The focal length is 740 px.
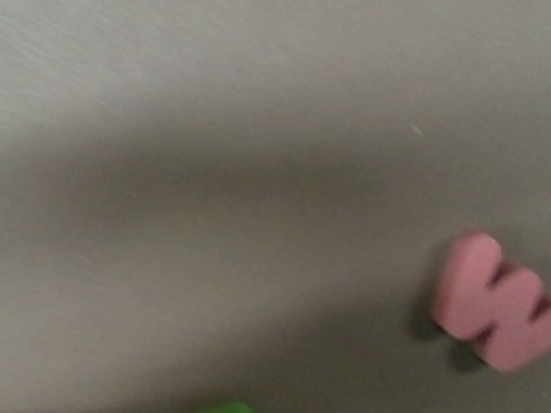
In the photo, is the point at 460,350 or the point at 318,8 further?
the point at 460,350

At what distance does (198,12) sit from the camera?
0.16 m

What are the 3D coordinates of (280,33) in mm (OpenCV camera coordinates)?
(1, -39, 167)

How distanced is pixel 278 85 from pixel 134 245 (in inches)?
1.93

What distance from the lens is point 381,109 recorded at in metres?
0.17

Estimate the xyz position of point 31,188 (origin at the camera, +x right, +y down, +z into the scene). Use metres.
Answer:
(-0.055, -0.004, 0.162)

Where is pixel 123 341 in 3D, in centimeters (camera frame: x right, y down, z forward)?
(-3.6, 3.2, 17.1)

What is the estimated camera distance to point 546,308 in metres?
0.18

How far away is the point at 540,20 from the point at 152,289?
4.32 inches

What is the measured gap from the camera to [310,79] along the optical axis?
0.557ft

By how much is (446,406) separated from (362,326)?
0.102 ft

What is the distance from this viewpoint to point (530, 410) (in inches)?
7.63

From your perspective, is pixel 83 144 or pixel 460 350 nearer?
pixel 83 144

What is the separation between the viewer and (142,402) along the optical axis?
0.17 metres

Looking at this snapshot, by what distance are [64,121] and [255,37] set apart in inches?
1.83

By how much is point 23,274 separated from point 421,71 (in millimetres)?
102

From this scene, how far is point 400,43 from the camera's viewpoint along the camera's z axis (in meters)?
0.17

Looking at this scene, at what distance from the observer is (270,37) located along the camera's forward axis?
0.17 metres

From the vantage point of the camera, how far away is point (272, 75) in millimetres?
168

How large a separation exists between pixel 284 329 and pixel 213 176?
0.04 meters
